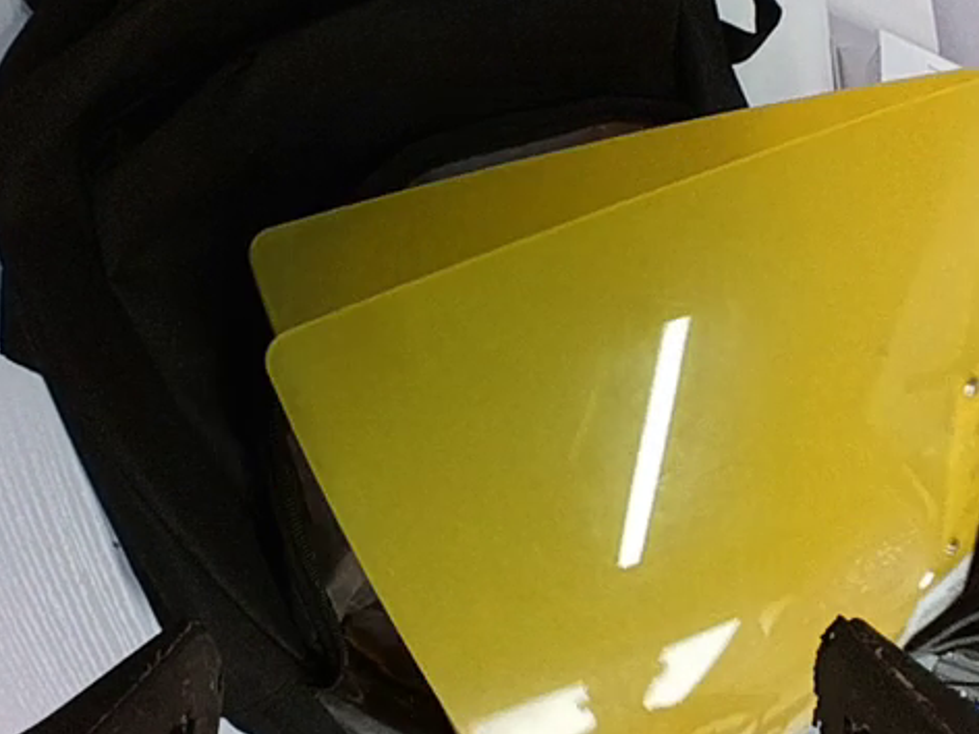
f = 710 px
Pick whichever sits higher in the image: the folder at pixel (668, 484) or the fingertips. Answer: the folder at pixel (668, 484)
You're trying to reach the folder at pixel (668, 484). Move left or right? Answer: right
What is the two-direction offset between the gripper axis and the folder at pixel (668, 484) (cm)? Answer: 3.6 centimetres right and 3.0 centimetres down
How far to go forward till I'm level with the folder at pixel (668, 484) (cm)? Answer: 7.8 centimetres
